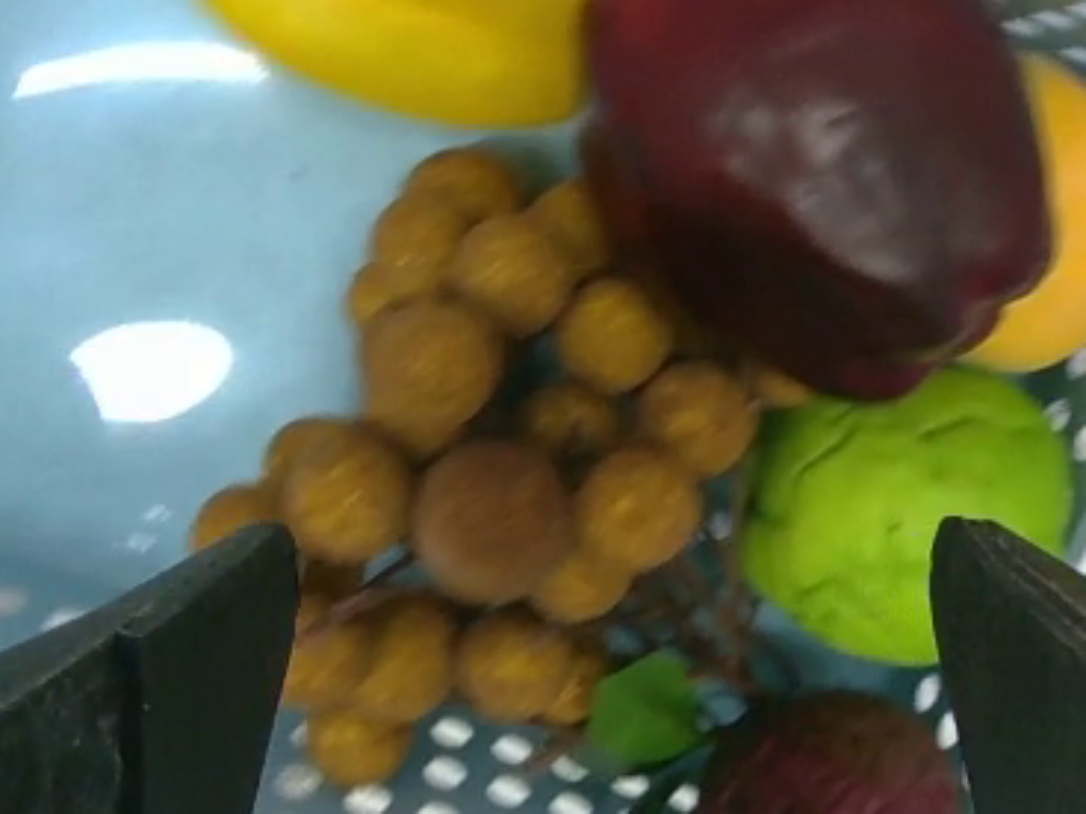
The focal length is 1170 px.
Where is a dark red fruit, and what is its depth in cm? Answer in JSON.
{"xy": [815, 157], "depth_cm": 16.8}
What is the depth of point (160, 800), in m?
0.107
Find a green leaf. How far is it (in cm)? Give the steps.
Position in the image: (644, 718)
Edges: (588, 743), (696, 689)
Apparent span = √((696 − 588)² + (743 − 689)²) = 121 px
Real span ≈ 2.5 cm
Depth = focal length × real span ÷ apparent span = 1170 × 2.5 ÷ 121 = 24.2 cm
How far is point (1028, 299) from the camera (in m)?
0.222
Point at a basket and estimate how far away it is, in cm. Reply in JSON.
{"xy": [42, 240], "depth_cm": 25.3}
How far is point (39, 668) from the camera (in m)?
0.095
